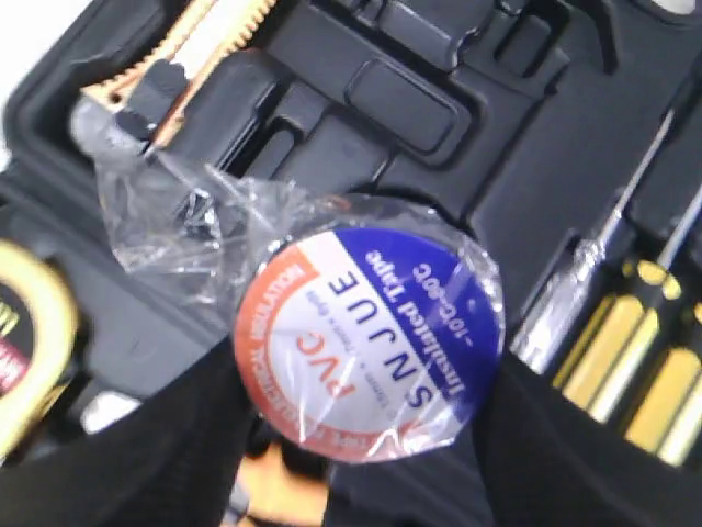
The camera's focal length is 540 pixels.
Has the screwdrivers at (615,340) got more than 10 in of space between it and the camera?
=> no
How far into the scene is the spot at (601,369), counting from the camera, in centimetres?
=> 18.6 cm
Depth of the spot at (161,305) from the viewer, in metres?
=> 0.180 m
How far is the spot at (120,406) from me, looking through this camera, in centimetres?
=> 17.8 cm
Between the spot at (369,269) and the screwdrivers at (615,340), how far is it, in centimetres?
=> 13.1 cm
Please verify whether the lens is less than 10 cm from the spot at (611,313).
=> no
